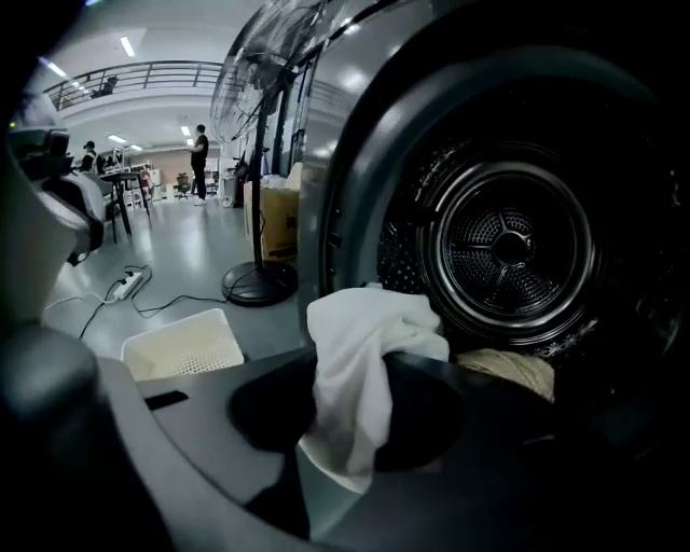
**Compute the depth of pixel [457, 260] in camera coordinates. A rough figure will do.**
Looks like 48 centimeters.

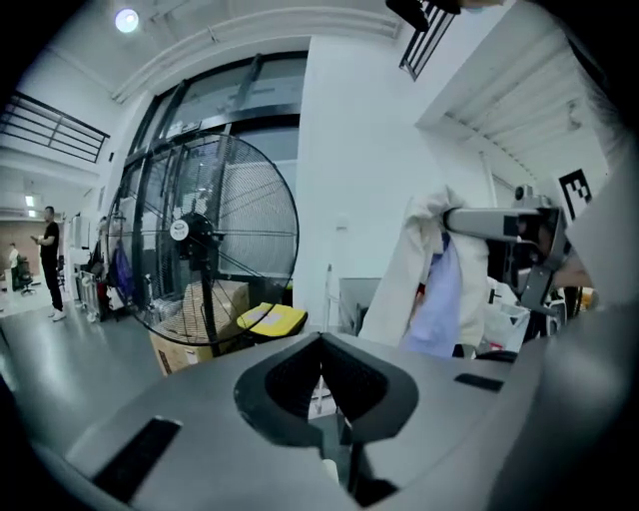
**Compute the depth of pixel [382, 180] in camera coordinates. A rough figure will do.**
Looks like 113 centimeters.

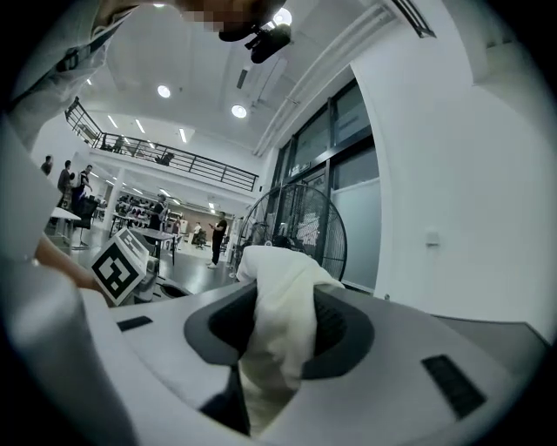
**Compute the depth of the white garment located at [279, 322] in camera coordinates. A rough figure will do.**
Looks like 8 centimeters.

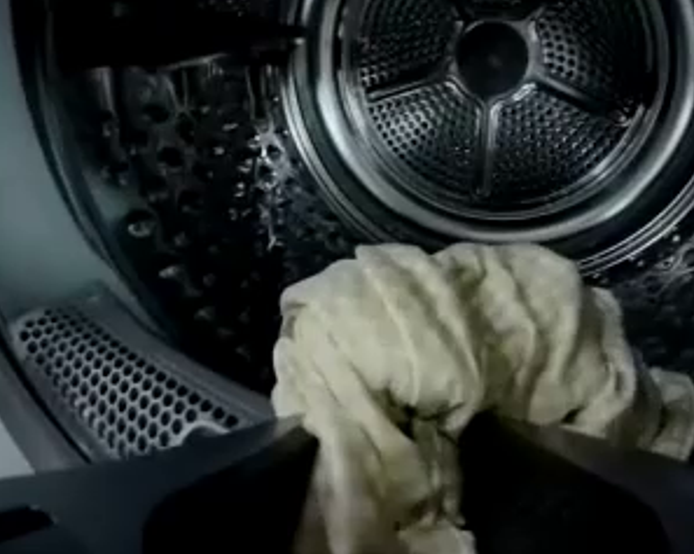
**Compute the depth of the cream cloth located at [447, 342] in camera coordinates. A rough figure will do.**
Looks like 9 centimeters.

